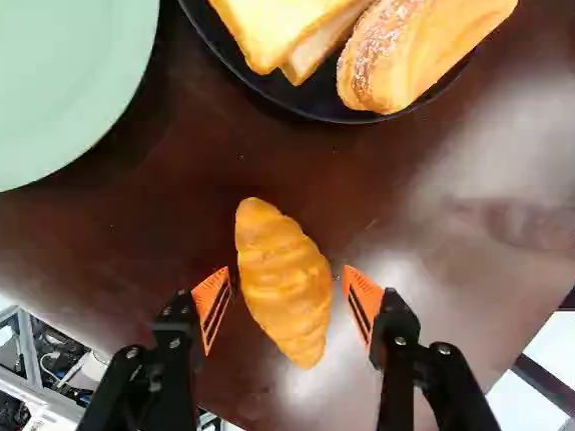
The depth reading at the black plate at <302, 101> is 7.0 inches.
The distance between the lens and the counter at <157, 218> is 7.1 inches.
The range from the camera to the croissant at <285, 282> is 6.2 inches.
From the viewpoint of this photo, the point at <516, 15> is 8.4 inches away.
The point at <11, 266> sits 6.5 inches from the camera.
